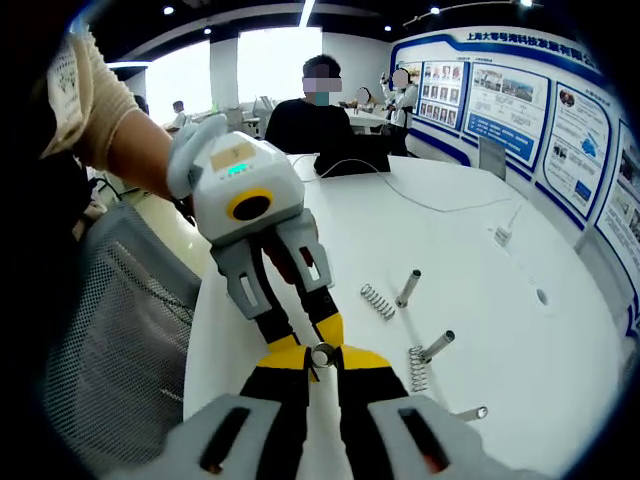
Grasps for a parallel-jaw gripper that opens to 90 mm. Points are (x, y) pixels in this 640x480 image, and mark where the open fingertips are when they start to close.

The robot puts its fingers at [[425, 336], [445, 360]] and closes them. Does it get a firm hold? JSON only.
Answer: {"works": true}

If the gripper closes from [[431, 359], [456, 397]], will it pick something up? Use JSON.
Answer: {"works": false, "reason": "finger_hits_object"}

